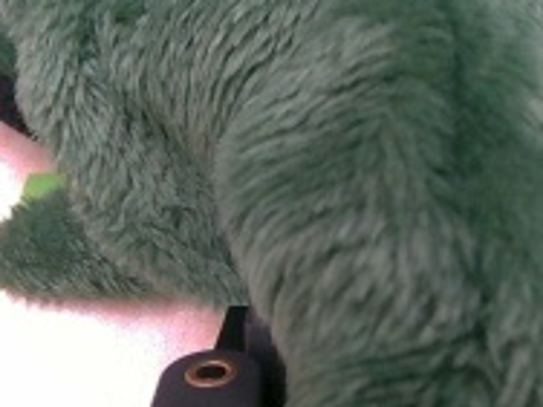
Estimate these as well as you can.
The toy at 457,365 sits 5.8 cm from the camera.
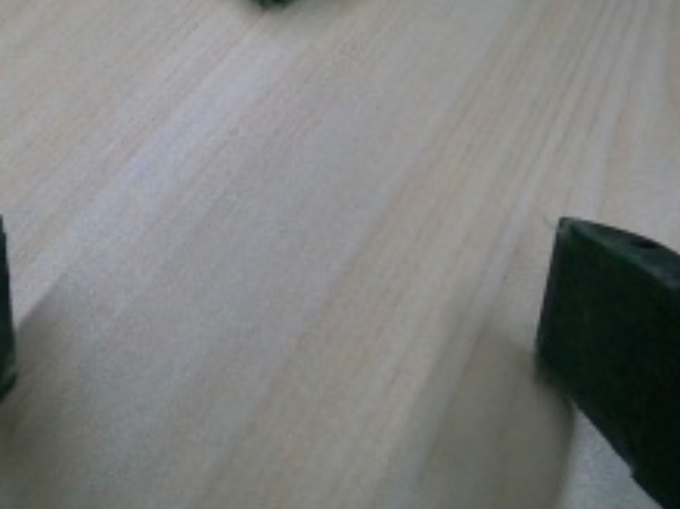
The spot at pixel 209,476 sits 9.6 cm from the camera.
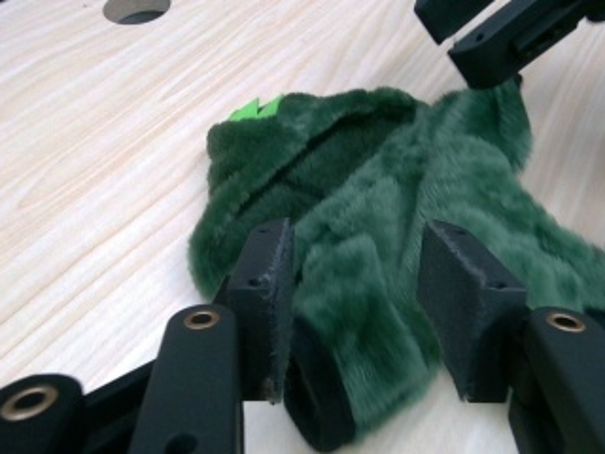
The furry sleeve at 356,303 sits 14.2 cm from the camera.
